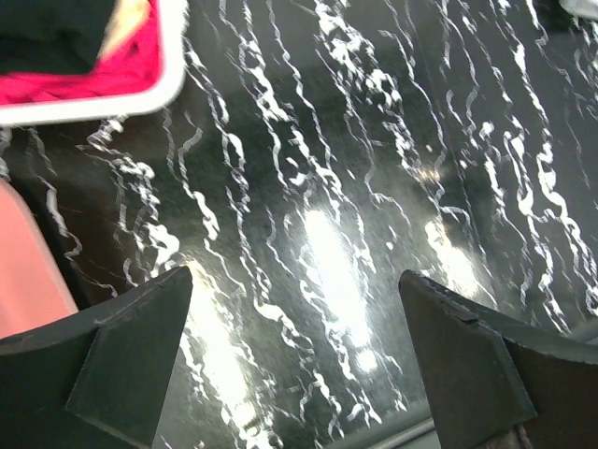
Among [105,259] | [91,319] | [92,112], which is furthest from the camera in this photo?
[105,259]

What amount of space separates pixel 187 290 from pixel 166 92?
205 mm

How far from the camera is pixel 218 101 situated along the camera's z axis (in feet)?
1.292

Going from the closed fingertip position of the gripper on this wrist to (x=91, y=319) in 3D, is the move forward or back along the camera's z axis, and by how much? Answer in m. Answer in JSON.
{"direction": "back", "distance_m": 0.062}

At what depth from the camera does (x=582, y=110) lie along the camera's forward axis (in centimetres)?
46.8

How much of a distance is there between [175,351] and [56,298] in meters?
0.304

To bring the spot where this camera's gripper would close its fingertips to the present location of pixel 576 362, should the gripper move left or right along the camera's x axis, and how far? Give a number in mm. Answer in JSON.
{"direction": "right", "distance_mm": 45}

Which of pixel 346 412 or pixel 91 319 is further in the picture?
pixel 346 412

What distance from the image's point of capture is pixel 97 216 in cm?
37.8

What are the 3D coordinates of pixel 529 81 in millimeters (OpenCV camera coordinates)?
(289, -184, 454)

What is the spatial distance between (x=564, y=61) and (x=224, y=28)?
0.427 meters

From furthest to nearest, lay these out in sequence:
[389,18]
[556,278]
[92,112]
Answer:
[556,278] → [389,18] → [92,112]

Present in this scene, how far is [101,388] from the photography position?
0.081 metres

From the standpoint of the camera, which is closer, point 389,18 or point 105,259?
point 105,259

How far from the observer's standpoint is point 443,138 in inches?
17.24

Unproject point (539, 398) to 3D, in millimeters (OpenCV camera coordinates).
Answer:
(42, 30, 64)

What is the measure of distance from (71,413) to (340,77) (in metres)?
0.413

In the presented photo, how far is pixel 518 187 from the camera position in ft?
1.497

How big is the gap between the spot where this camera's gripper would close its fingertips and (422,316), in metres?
0.052

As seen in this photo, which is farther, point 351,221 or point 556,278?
point 556,278

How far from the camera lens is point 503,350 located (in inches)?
2.97

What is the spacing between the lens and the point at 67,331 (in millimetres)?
79

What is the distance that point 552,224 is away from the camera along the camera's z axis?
466 millimetres

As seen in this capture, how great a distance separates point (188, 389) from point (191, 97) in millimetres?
317

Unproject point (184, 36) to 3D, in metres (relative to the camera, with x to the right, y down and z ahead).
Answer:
(-0.124, -0.204, 0.386)

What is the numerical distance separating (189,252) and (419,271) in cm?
26.8

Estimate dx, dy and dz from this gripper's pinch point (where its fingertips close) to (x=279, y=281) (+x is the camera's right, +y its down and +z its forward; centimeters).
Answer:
(-2.1, 4.0, 26.2)
